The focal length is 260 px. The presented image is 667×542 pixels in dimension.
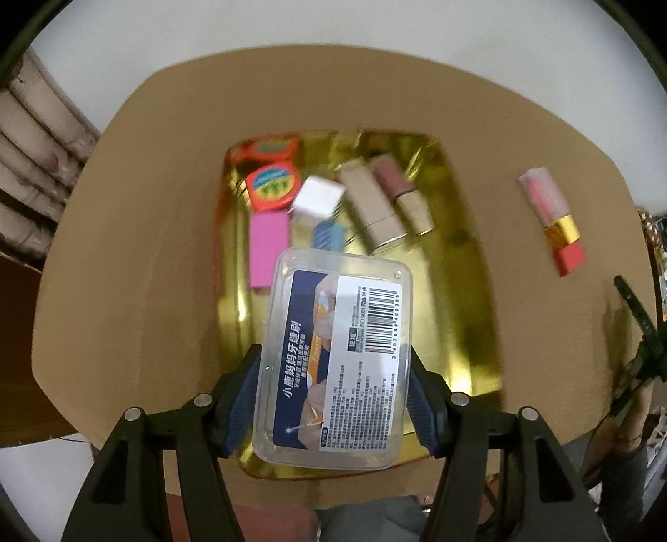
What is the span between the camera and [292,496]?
0.161 m

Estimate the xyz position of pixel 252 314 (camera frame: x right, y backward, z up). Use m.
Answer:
(-0.063, -0.194, -0.025)

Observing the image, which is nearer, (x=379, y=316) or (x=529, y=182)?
(x=379, y=316)

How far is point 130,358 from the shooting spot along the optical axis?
7.09 inches

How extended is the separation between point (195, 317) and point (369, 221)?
0.164 metres

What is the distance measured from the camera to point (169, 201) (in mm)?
217

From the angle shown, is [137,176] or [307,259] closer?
[307,259]

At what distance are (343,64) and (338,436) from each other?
1.419ft

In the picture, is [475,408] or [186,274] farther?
[186,274]

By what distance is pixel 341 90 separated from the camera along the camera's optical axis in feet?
0.861

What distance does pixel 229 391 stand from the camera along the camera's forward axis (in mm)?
79

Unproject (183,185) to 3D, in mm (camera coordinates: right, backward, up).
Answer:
(-158, -222, 102)

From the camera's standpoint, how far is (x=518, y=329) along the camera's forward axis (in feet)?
0.656

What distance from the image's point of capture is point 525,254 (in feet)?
0.717

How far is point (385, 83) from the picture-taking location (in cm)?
27.1

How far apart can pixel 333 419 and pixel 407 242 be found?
0.164 m

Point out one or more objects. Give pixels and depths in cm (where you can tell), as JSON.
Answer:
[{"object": "clear plastic box", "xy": [338, 359]}, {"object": "pink block", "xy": [269, 250], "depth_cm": 18.6}, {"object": "white cube", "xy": [319, 198], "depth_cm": 18.3}, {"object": "blue block", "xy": [332, 236], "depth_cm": 17.8}, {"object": "curtain", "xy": [38, 159]}, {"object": "gold tray", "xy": [459, 292], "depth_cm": 19.2}]

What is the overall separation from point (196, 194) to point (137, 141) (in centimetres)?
18.0
